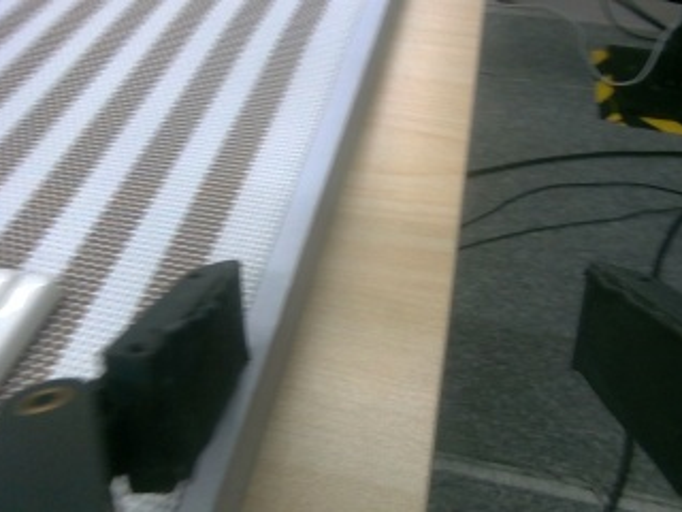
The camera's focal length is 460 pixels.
### How far is the surface at x=380, y=92 located from the surface at x=374, y=220? (Unit: m)
0.066 metres

### How far off is the surface at x=388, y=193 from the surface at x=135, y=474? (Unit: m)
0.113 metres

### Which one is less deep in the scene, the surface at x=374, y=220 or the surface at x=587, y=88?
The surface at x=374, y=220

### Give the depth of the surface at x=226, y=203 relative to the camera. (Unit: m)
0.131 metres

### Please report the distance between the lens and the surface at x=585, y=188. (Unit: m)
0.984 metres

